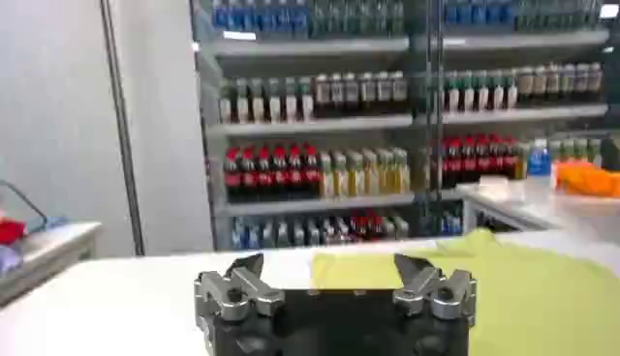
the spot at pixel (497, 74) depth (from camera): 5.0ft.
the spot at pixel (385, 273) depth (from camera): 2.0ft.
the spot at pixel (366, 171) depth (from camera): 4.9ft.
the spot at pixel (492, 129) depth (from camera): 6.0ft.
